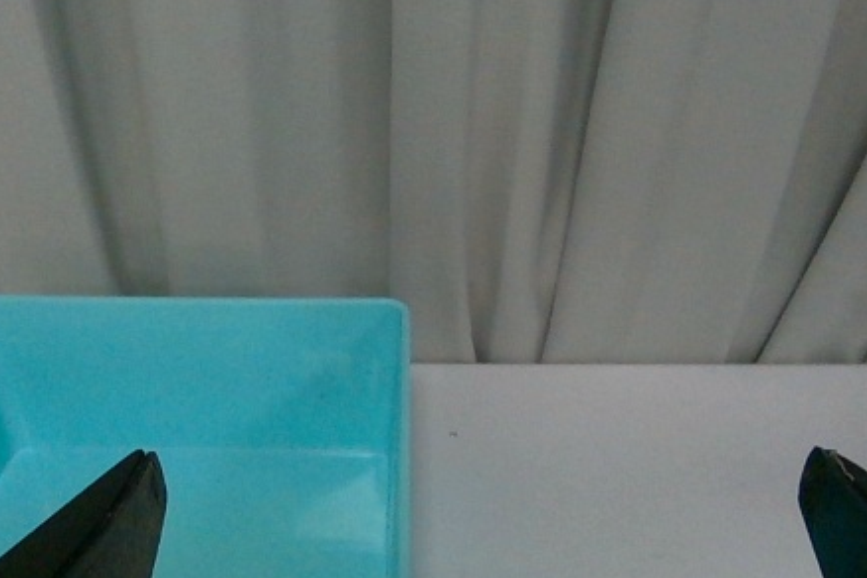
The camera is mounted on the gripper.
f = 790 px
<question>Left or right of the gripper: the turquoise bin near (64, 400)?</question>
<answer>left</answer>
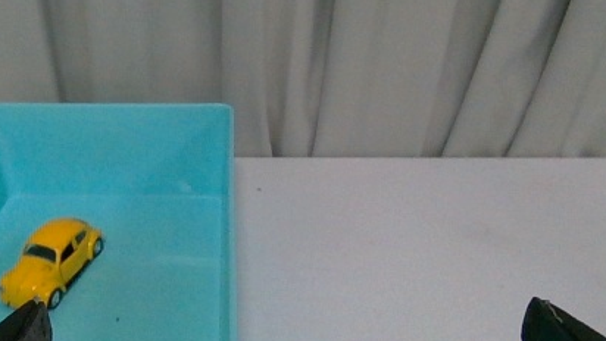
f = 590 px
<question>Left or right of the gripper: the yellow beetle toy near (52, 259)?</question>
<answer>left</answer>
